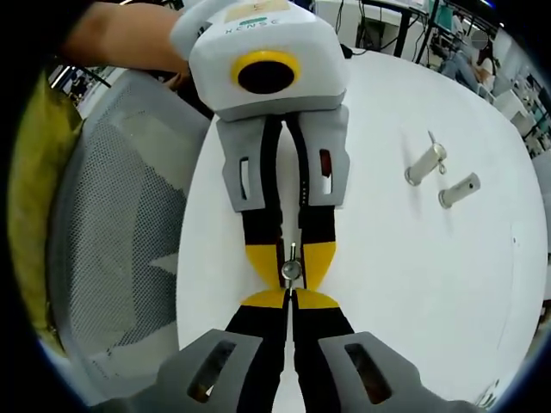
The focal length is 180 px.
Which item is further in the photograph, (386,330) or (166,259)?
(166,259)

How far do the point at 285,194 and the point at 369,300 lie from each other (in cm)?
14.3

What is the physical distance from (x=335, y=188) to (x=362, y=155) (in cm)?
12.7

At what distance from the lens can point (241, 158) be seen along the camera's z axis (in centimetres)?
10.7

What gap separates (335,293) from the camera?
15.9 centimetres

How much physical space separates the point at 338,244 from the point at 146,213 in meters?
0.232

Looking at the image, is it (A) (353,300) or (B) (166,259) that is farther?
(B) (166,259)

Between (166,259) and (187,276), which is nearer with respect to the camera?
(187,276)

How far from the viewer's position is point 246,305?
0.078 m

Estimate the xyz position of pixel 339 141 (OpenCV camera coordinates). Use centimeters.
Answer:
(3.2, -4.0, 9.9)

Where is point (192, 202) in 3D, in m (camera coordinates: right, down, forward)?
(-0.114, -0.008, 0.204)

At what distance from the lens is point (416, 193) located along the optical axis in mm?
180

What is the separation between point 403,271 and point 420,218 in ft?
0.214

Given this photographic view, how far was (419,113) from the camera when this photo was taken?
21.8 cm

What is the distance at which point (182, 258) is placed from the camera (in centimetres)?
18.4

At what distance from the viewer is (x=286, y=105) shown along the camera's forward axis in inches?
3.25

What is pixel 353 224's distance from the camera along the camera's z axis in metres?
0.178

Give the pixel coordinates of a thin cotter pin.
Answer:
[293,253]
